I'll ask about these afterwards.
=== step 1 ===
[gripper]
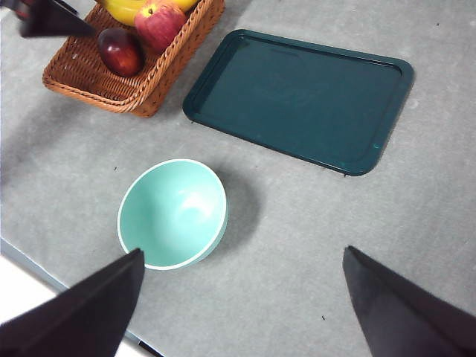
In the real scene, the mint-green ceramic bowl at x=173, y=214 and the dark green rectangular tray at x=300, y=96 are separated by 21.7cm, point to point.
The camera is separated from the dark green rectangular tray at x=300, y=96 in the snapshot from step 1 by 42.8cm.
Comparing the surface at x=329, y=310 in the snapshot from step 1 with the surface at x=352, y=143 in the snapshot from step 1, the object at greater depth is the surface at x=352, y=143 in the snapshot from step 1.
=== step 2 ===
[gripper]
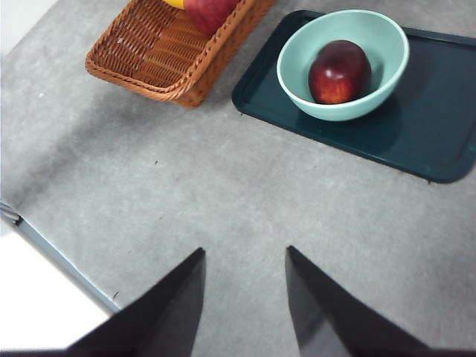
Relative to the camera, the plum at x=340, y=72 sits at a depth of 31.4cm.
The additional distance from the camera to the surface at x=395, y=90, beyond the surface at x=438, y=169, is 5.3cm.
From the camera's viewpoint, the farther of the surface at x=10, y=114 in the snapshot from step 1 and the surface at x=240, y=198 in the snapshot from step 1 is the surface at x=10, y=114 in the snapshot from step 1.
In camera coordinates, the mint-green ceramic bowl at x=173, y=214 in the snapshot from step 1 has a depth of 39.9cm.
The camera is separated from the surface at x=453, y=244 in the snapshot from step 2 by 27.5cm.
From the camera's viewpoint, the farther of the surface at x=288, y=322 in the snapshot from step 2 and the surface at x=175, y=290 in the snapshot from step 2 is the surface at x=288, y=322 in the snapshot from step 2.
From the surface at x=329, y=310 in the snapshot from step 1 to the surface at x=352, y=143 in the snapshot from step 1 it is 18.2cm.
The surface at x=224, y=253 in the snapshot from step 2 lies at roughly 33.5cm from the camera.
